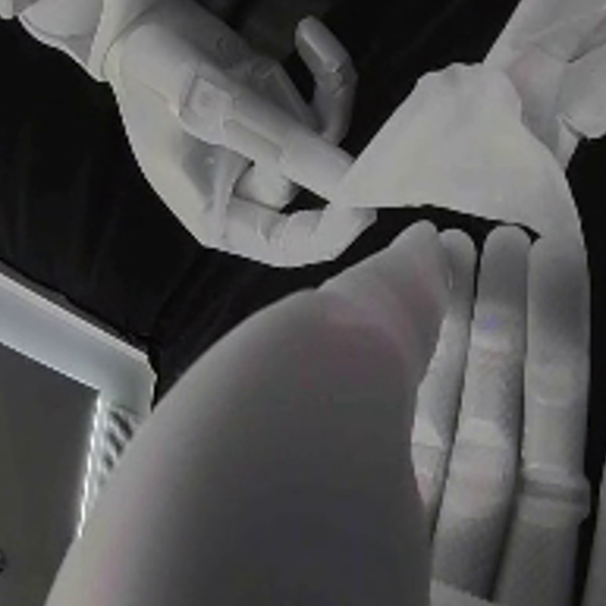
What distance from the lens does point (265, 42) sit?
3.470 ft

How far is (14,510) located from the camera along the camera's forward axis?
40.42 inches

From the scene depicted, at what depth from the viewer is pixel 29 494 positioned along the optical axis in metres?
1.076

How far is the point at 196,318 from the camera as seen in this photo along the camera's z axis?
1330 mm

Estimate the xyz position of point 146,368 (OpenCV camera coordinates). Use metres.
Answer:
(-0.576, 0.183, 1.502)

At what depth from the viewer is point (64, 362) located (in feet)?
4.297

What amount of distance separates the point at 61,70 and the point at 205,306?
683 millimetres

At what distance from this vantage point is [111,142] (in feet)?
3.682

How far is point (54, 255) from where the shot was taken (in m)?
1.301

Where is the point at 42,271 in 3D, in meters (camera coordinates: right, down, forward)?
(-0.900, -0.106, 1.336)

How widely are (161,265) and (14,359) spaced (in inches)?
21.46

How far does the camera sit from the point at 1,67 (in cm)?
95.7

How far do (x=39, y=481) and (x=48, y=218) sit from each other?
0.650 metres

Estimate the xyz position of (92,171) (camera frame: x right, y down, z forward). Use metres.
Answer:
(-0.613, -0.318, 1.160)

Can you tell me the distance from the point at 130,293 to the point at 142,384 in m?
0.269

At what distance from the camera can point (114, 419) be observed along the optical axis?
1.355 meters

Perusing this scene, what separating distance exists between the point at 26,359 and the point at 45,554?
49.6cm
